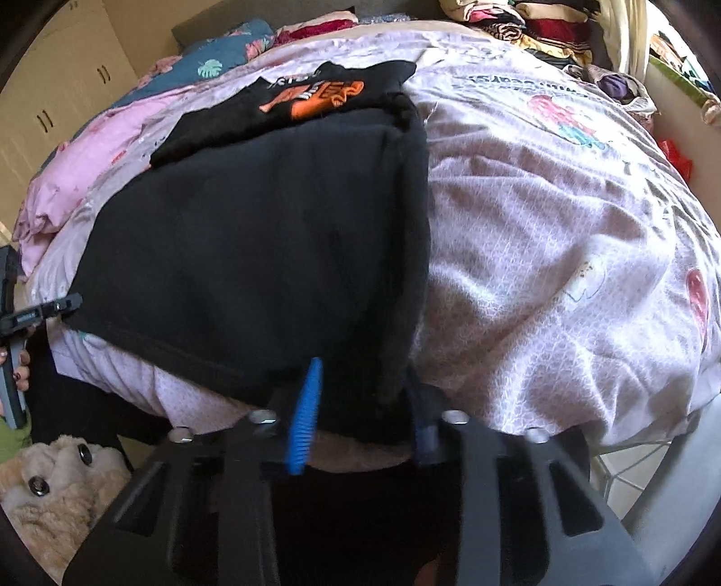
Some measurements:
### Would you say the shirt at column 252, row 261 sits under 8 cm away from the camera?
No

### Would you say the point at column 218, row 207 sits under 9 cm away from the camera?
No

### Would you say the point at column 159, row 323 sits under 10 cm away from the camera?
No

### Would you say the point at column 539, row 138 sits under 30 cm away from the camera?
Yes

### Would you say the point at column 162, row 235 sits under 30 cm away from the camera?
Yes

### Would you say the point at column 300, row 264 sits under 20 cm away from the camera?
Yes

